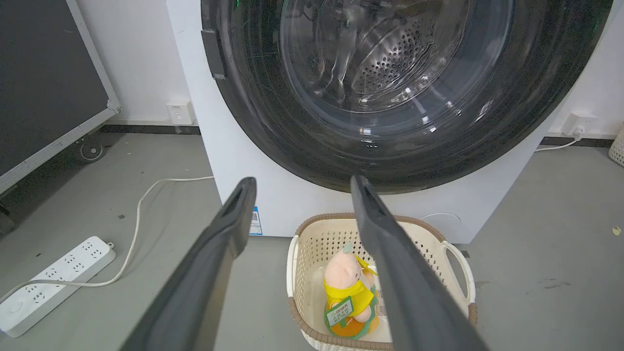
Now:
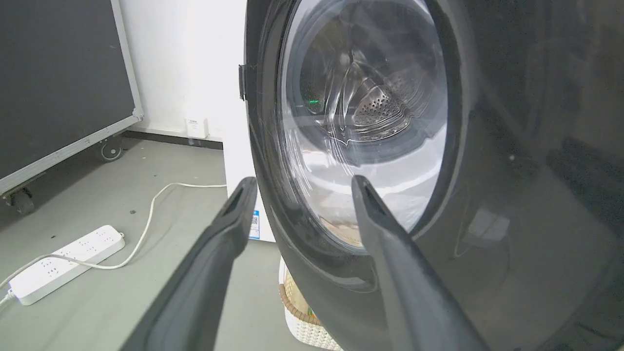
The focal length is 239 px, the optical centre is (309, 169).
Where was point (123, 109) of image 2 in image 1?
[94, 103]
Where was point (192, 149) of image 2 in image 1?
[180, 138]
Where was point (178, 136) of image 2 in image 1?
[163, 125]
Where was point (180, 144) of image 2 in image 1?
[166, 134]
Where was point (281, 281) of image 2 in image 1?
[289, 292]
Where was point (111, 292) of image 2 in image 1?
[105, 313]
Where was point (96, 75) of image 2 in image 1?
[54, 68]
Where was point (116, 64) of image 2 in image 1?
[76, 51]
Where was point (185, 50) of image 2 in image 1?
[152, 25]
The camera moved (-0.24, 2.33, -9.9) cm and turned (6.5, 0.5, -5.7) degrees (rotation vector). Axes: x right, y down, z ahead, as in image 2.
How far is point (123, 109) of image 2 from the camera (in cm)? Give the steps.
Same point in image 1: (94, 103)
Lens distortion: too large to triangulate
Depth by eye ≈ 97.8 cm
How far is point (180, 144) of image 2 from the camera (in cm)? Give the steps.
Same point in image 1: (166, 134)
Lens distortion: small
With the camera's turn undone = (166, 134) rotated by (-6.5, -0.5, 5.7) degrees = (168, 147)
Disparity in x = 168 − 180 = -12 px
Pixels from centre = 168 − 309 = -141 px
Depth = (focal length × move right − pixels from centre × move ahead) / disparity = (239 × (-0.24) − (-141) × (-9.9)) / (-12) = (-57.36 − 1395.9) / (-12) = -1453.26 / (-12) = 121.1 cm
